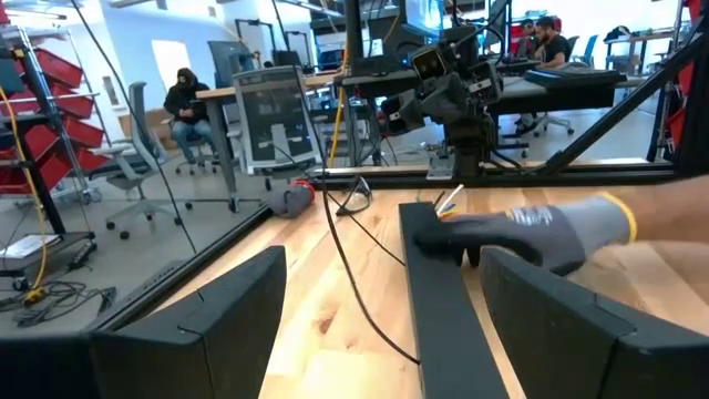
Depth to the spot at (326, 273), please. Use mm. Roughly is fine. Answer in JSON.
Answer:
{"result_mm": 431}
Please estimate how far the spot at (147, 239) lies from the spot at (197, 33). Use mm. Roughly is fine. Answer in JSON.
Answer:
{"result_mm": 3144}
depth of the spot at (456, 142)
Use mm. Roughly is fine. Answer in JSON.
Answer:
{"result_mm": 654}
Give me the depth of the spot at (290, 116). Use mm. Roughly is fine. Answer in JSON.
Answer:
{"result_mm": 2189}
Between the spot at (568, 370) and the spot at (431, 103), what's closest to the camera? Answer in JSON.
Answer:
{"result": "spot at (568, 370)"}
